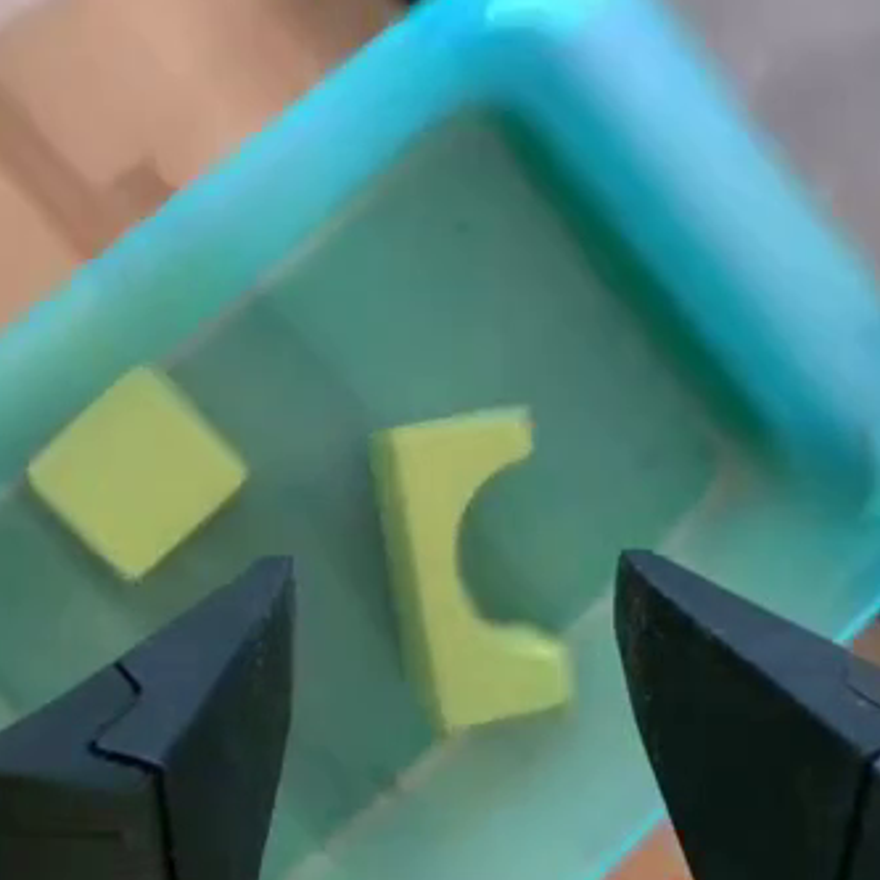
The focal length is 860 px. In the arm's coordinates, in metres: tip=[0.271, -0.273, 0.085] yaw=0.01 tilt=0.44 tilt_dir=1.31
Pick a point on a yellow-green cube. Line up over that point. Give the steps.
Yellow-green cube: at (136, 471)
Where the gripper would land: (393, 553)
Error right in the image ≈ -0.051 m
Error up in the image ≈ 0.017 m
Image right, in the arm's axes = (cos(yaw), sin(yaw)) = (cos(0.01), sin(0.01)) = (1.000, 0.010)
Image up, in the arm's axes = (-sin(yaw), cos(yaw)) = (-0.010, 1.000)
Move = error right * image right + error up * image up = -0.051 * (1.000, 0.010) + 0.017 * (-0.010, 1.000) = (-0.051, 0.016) m
Goal = tip + move = (0.271, -0.273) + (-0.051, 0.016) = (0.220, -0.257) m
Length of the move = sqrt((-0.051)^2 + 0.016^2) = 0.053 m
Lined up to begin with (within 0.02 m)? 0.053 >= 0.02, so no
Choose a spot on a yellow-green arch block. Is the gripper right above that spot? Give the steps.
Yellow-green arch block: at (453, 572)
Where the gripper would land: (393, 553)
Error right in the image ≈ 0.012 m
Error up in the image ≈ -0.003 m
Image right, in the arm's axes = (cos(yaw), sin(yaw)) = (cos(0.01), sin(0.01)) = (1.000, 0.010)
Image up, in the arm's axes = (-sin(yaw), cos(yaw)) = (-0.010, 1.000)
Move = error right * image right + error up * image up = 0.012 * (1.000, 0.010) + (-0.003) * (-0.010, 1.000) = (0.012, -0.003) m
Goal = tip + move = (0.271, -0.273) + (0.012, -0.003) = (0.283, -0.276) m
Length of the move = sqrt(0.012^2 + (-0.003)^2) = 0.012 m
Lined up (within 0.02 m)? 0.012 < 0.02, so yes
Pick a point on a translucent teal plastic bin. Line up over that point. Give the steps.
Translucent teal plastic bin: at (313, 466)
Where the gripper would land: (393, 553)
Error right in the image ≈ -0.016 m
Error up in the image ≈ 0.019 m
Image right, in the arm's axes = (cos(yaw), sin(yaw)) = (cos(0.01), sin(0.01)) = (1.000, 0.010)
Image up, in the arm's axes = (-sin(yaw), cos(yaw)) = (-0.010, 1.000)
Move = error right * image right + error up * image up = -0.016 * (1.000, 0.010) + 0.019 * (-0.010, 1.000) = (-0.016, 0.019) m
Goal = tip + move = (0.271, -0.273) + (-0.016, 0.019) = (0.255, -0.254) m
Length of the move = sqrt((-0.016)^2 + 0.019^2) = 0.025 m
Lined up to begin with (within 0.02 m)? 0.025 >= 0.02, so no
